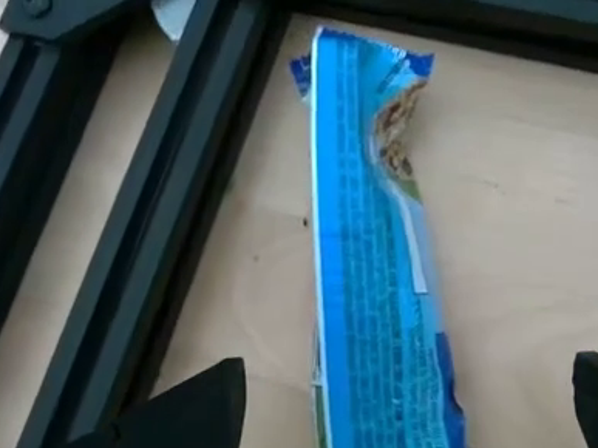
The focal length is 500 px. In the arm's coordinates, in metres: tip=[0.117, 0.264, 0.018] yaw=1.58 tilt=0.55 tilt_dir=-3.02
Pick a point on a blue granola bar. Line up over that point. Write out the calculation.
Blue granola bar: pixel (379, 294)
Spot straight below the gripper: (405, 371)
Offset right in the image ≈ -0.006 m
Offset up in the image ≈ 0.018 m
Image right, in the arm's axes = (cos(yaw), sin(yaw)) = (cos(1.58), sin(1.58)) = (-0.009, 1.000)
Image up, in the arm's axes = (-sin(yaw), cos(yaw)) = (-1.000, -0.009)
Move = offset right × image right + offset up × image up = -0.006 × (-0.009, 1.000) + 0.018 × (-1.000, -0.009) = (-0.018, -0.006) m
Goal = tip + move = (0.117, 0.264) + (-0.018, -0.006) = (0.099, 0.258) m
Length of the move = √((-0.018)² + (-0.006)²) = 0.019 m
Lined up before the move (within 0.02 m)? 0.019 < 0.02, so yes
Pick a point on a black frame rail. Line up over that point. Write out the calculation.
Black frame rail: pixel (136, 232)
Spot straight below the gripper: (405, 371)
Offset right in the image ≈ -0.073 m
Offset up in the image ≈ 0.039 m
Image right, in the arm's axes = (cos(yaw), sin(yaw)) = (cos(1.58), sin(1.58)) = (-0.009, 1.000)
Image up, in the arm's axes = (-sin(yaw), cos(yaw)) = (-1.000, -0.009)
Move = offset right × image right + offset up × image up = -0.073 × (-0.009, 1.000) + 0.039 × (-1.000, -0.009) = (-0.038, -0.073) m
Goal = tip + move = (0.117, 0.264) + (-0.038, -0.073) = (0.079, 0.191) m
Length of the move = √((-0.038)² + (-0.073)²) = 0.082 m
Lined up before the move (within 0.02 m)? 0.082 ≥ 0.02, so no
